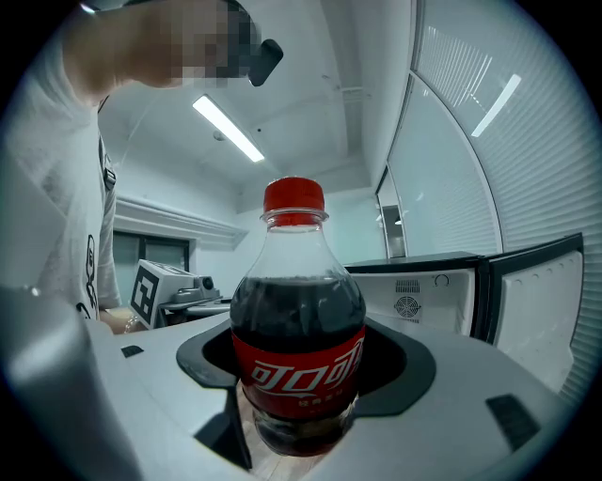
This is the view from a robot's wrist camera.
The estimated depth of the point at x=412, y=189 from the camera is three feet.
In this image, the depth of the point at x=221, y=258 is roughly nine feet.
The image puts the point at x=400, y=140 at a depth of three feet.
